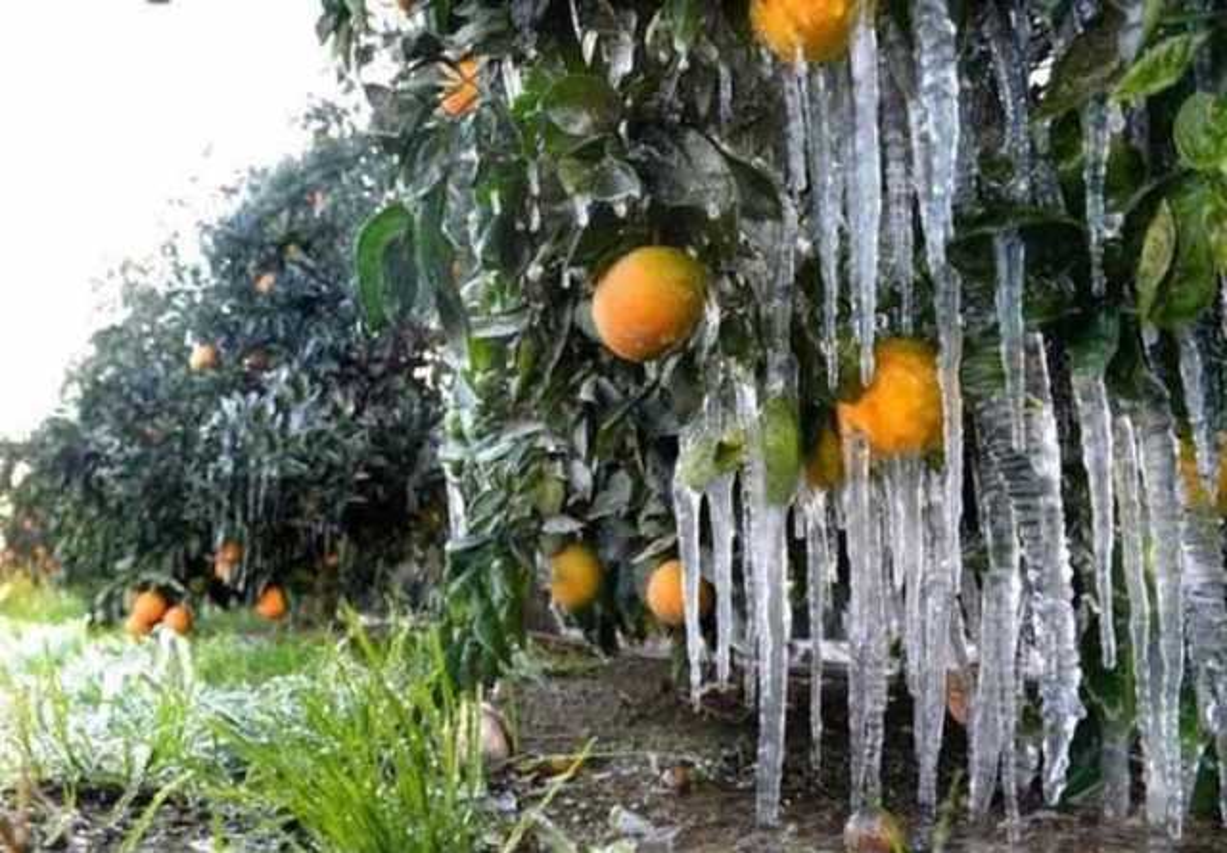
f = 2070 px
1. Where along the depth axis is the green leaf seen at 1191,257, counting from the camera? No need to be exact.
~1.2 meters
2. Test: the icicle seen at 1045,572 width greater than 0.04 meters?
no
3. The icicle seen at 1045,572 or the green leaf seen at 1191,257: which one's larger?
the icicle
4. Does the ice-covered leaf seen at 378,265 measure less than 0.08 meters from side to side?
yes
